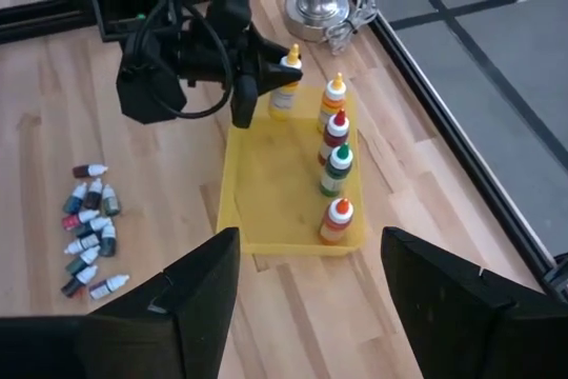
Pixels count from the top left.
In relation to the yellow tray at pixel (274,203), is the white cap at pixel (87,274) right or left in the image? -> left
To drag the yellow tray at pixel (274,203) across to the white cap at pixel (87,274), does it go up or down in the image? -> down
Assess: does a 8 inches forward motion of the gripper take the fingertips past the yellow tray at pixel (274,203)? -> no
